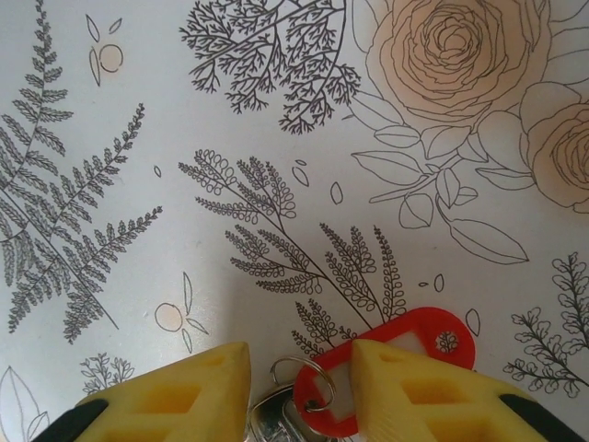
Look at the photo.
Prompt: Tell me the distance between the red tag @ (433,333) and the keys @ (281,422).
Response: Approximately 48 millimeters

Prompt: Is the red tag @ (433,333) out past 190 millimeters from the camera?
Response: Nope

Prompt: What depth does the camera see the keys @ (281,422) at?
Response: Approximately 99 millimeters

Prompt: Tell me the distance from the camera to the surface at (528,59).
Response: Approximately 85 millimeters

